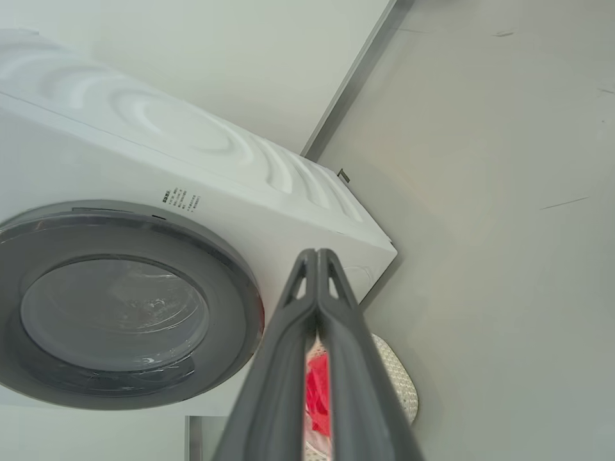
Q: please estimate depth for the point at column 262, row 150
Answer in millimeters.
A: around 750 mm
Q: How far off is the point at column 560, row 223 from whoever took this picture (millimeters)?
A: around 449 mm
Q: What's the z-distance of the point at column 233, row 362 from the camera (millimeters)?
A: around 591 mm
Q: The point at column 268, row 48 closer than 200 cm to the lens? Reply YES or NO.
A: YES
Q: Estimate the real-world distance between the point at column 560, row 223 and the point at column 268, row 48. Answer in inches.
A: around 31.6 in
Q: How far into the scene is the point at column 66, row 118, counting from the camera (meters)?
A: around 0.399 m
